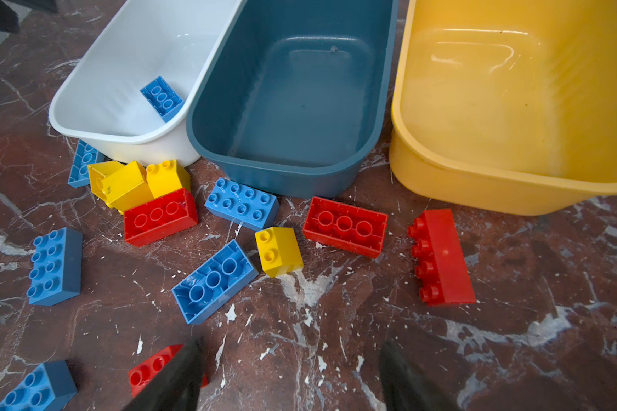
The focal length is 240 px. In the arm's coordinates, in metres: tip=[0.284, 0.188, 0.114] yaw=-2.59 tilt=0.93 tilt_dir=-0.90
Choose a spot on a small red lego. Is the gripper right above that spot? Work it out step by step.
Small red lego: at (446, 288)
Where the gripper would land: (310, 345)
Offset right in the picture ≈ 0.096 m
Offset up in the picture ≈ 0.034 m
Picture right, in the arm's axes = (cos(yaw), sin(yaw)) = (cos(-2.59), sin(-2.59)) = (-0.852, -0.524)
Picture up, in the arm's axes = (-sin(yaw), cos(yaw)) = (0.524, -0.852)
Move = offset right * picture right + offset up * picture up = 0.096 * (-0.852, -0.524) + 0.034 * (0.524, -0.852) = (-0.064, -0.079) m
Target = tip + move = (0.284, 0.188) + (-0.064, -0.079) = (0.220, 0.109) m
Distance to move = sqrt((-0.064)^2 + (-0.079)^2) = 0.102 m
Lined up (within 0.02 m)? 0.102 >= 0.02, so no
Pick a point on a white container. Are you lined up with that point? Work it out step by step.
White container: at (160, 39)
Where the gripper would land: (310, 345)
Offset right in the picture ≈ -0.202 m
Offset up in the picture ≈ 0.368 m
Picture right, in the arm's axes = (cos(yaw), sin(yaw)) = (cos(-2.59), sin(-2.59)) = (-0.852, -0.524)
Picture up, in the arm's axes = (-sin(yaw), cos(yaw)) = (0.524, -0.852)
Move = offset right * picture right + offset up * picture up = -0.202 * (-0.852, -0.524) + 0.368 * (0.524, -0.852) = (0.365, -0.208) m
Target = tip + move = (0.284, 0.188) + (0.365, -0.208) = (0.649, -0.020) m
Distance to move = sqrt(0.365^2 + (-0.208)^2) = 0.420 m
Lined up (within 0.02 m)? 0.420 >= 0.02, so no
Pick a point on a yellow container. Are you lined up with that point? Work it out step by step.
Yellow container: at (515, 103)
Where the gripper would land: (310, 345)
Offset right in the picture ≈ 0.214 m
Offset up in the picture ≈ 0.205 m
Picture right, in the arm's axes = (cos(yaw), sin(yaw)) = (cos(-2.59), sin(-2.59)) = (-0.852, -0.524)
Picture up, in the arm's axes = (-sin(yaw), cos(yaw)) = (0.524, -0.852)
Move = offset right * picture right + offset up * picture up = 0.214 * (-0.852, -0.524) + 0.205 * (0.524, -0.852) = (-0.075, -0.287) m
Target = tip + move = (0.284, 0.188) + (-0.075, -0.287) = (0.209, -0.099) m
Distance to move = sqrt((-0.075)^2 + (-0.287)^2) = 0.297 m
Lined up (within 0.02 m)? 0.297 >= 0.02, so no
